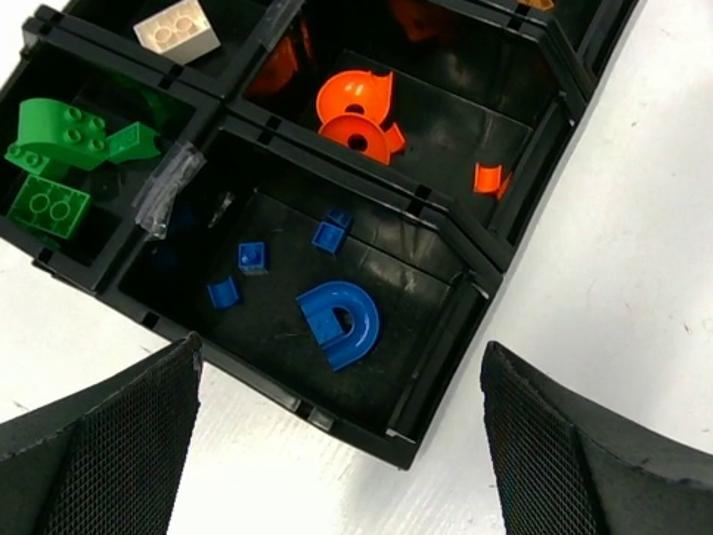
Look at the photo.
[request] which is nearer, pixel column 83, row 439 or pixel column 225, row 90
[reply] Pixel column 83, row 439 is the nearer one.
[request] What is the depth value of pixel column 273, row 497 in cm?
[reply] That's 33.1 cm.
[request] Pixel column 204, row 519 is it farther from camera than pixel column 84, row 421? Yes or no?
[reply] Yes
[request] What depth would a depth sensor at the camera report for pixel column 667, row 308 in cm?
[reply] The camera is 34.4 cm from pixel column 667, row 308.
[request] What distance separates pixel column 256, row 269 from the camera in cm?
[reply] Maybe 36.3 cm.
